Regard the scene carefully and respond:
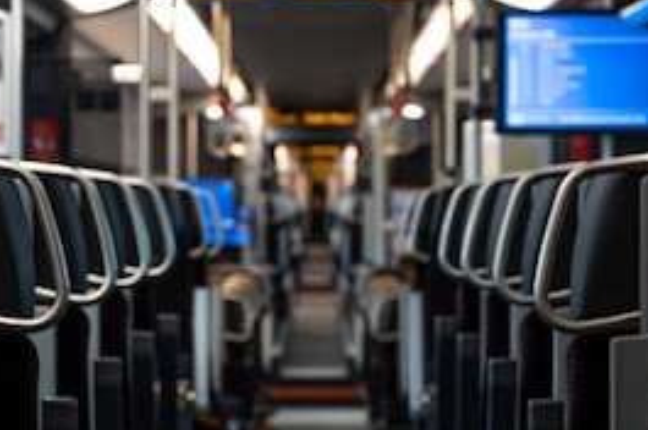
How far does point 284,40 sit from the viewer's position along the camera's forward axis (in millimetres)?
18860

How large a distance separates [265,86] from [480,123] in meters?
15.4

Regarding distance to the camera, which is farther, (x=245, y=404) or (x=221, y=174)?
(x=221, y=174)

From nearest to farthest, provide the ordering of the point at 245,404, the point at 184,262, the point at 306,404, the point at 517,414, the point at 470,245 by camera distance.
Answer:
the point at 517,414
the point at 470,245
the point at 184,262
the point at 245,404
the point at 306,404

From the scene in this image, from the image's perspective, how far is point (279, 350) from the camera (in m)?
16.5

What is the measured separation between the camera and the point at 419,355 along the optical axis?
27.0 feet

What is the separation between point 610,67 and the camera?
763 cm

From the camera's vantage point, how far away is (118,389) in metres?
4.56

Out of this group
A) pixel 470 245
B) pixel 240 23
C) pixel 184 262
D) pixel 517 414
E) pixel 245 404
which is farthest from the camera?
pixel 240 23

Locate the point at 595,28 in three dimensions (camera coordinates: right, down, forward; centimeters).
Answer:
(106, -73, 764)

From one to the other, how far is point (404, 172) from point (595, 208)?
52.1 feet

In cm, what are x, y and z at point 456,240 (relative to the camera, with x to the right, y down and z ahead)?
(43, 8, 627)

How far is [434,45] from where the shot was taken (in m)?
15.5

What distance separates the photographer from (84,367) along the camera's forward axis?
457 centimetres

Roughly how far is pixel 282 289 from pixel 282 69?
173 inches

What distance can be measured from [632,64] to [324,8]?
854cm

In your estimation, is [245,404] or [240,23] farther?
[240,23]

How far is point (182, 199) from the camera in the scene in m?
7.70

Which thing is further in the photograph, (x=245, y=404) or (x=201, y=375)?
(x=245, y=404)

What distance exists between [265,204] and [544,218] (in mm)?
18924

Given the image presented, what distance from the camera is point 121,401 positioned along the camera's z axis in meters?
4.58

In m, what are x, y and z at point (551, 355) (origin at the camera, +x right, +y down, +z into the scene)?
(0.52, 0.32, 4.42)

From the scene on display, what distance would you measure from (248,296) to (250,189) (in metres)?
8.02
